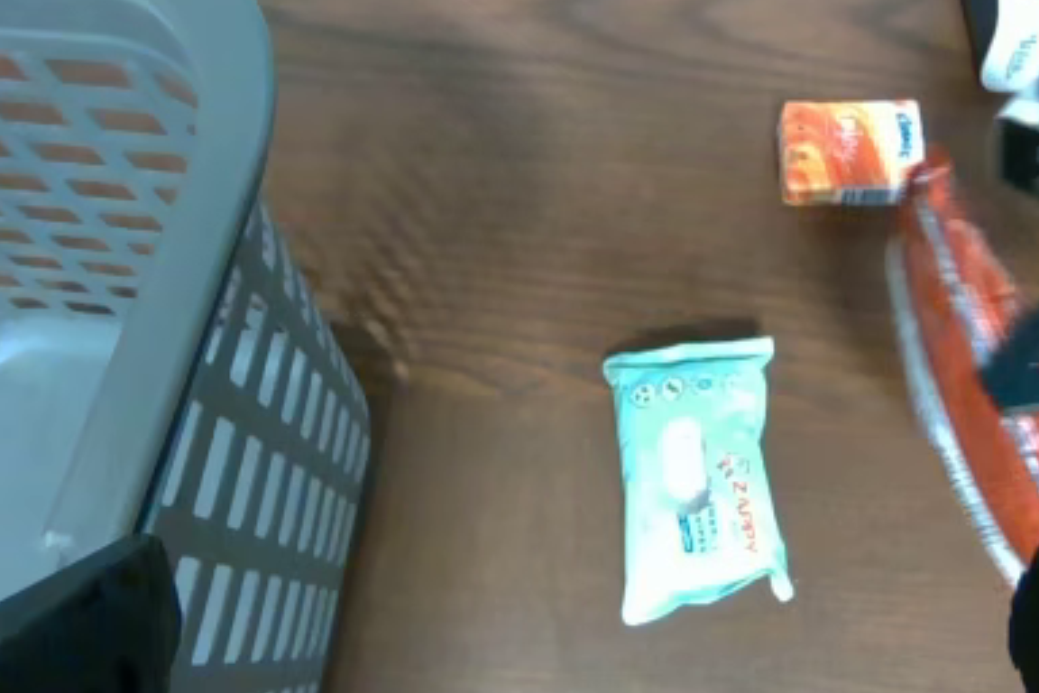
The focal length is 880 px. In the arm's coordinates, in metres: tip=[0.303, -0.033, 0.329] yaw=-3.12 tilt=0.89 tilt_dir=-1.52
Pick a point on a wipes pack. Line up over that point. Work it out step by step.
Wipes pack: at (704, 545)
Going straight down, the gripper lands at: (608, 664)
Offset right in the picture ≈ 0.044 m
Offset up in the picture ≈ 0.049 m
Picture right, in the arm's axes = (cos(yaw), sin(yaw)) = (cos(-3.12), sin(-3.12)) = (-1.000, -0.022)
Picture up, in the arm's axes = (-sin(yaw), cos(yaw)) = (0.022, -1.000)
Move = offset right · picture right + offset up · picture up = 0.044 · (-1.000, -0.022) + 0.049 · (0.022, -1.000) = (-0.043, -0.050) m
Target = tip + move = (0.303, -0.033) + (-0.043, -0.050) = (0.260, -0.083) m
Length of the move = √((-0.043)² + (-0.050)²) = 0.066 m
Lined up to begin with (within 0.02 m)? 0.066 ≥ 0.02, so no
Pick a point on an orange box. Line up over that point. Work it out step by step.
Orange box: at (848, 139)
Going straight down, the gripper lands at: (608, 664)
Offset right in the picture ≈ 0.131 m
Offset up in the picture ≈ 0.261 m
Picture right, in the arm's axes = (cos(yaw), sin(yaw)) = (cos(-3.12), sin(-3.12)) = (-1.000, -0.022)
Picture up, in the arm's axes = (-sin(yaw), cos(yaw)) = (0.022, -1.000)
Move = offset right · picture right + offset up · picture up = 0.131 · (-1.000, -0.022) + 0.261 · (0.022, -1.000) = (-0.125, -0.264) m
Target = tip + move = (0.303, -0.033) + (-0.125, -0.264) = (0.178, -0.297) m
Length of the move = √((-0.125)² + (-0.264)²) = 0.292 m
Lined up to begin with (within 0.02 m)? 0.292 ≥ 0.02, so no
